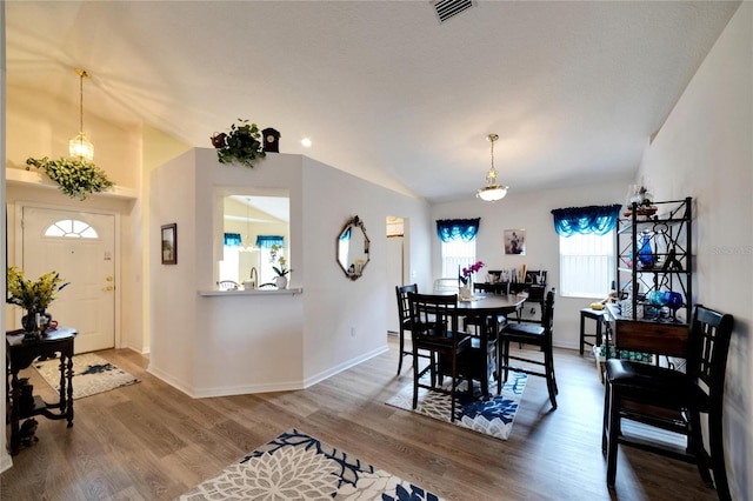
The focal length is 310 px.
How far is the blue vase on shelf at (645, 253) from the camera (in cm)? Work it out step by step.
Edge pixels: (644, 234), (646, 269)
Real size ≈ 26.4 cm
Apparent size = √((646 − 644)² + (269 − 234)²) = 35 px
Depth = focal length × real size / apparent size = 310 × 26.4 / 35 = 233.8 cm
